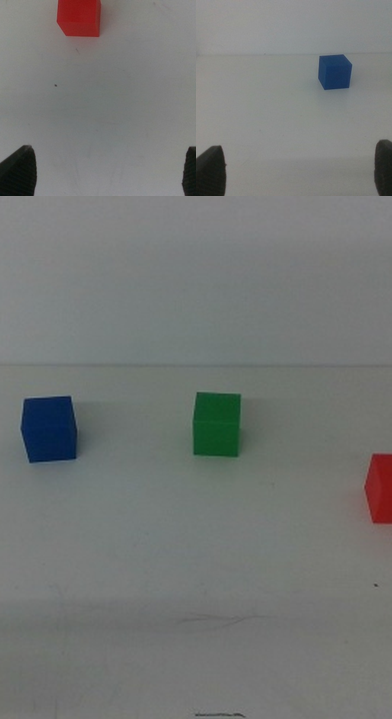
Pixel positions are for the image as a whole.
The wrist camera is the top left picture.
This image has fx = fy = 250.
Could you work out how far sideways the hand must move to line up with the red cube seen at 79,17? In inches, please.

1.1 in to the left, roughly.

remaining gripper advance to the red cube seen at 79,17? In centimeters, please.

19.7 cm ahead.

